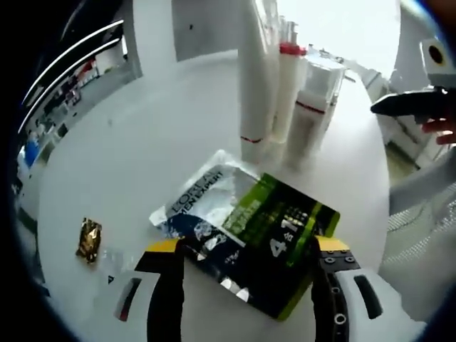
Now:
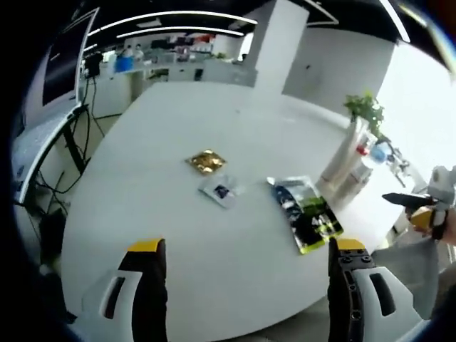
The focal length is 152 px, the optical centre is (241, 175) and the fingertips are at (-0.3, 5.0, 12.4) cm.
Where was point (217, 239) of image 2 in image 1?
out of view
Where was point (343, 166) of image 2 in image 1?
[271, 99]
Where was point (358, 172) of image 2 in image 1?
[313, 89]
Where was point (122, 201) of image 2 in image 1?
out of view
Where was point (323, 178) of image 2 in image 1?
[248, 140]
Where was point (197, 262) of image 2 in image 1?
out of view
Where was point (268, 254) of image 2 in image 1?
out of view
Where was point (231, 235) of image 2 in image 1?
out of view
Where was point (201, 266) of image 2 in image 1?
out of view
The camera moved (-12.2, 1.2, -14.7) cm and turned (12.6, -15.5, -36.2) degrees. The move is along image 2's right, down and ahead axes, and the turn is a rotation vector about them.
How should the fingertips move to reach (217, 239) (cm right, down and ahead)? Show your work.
In image 1: out of view, so can't triangulate
Estimated depth ≈ 19.1 cm
Right of the camera ≈ -3.3 cm
Down from the camera ≈ 8.6 cm
From the fingertips = (right, down, depth) − fingertips = (-3.3, 8.6, 19.1) − (-0.3, 5.0, 12.4) = (-3.0, 3.6, 6.7) cm
If I closed now, would that point be between the fingertips? no
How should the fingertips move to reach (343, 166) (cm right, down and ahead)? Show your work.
In image 1: (271, 99)
Lens distortion: too large to triangulate
Estimated depth ≈ 26.0 cm
Right of the camera ≈ 20.7 cm
Down from the camera ≈ -1.8 cm
From the fingertips = (right, down, depth) − fingertips = (20.7, -1.8, 26.0) − (-0.3, 5.0, 12.4) = (21.0, -6.8, 13.6) cm
If I closed now, would that point be between the fingertips? no
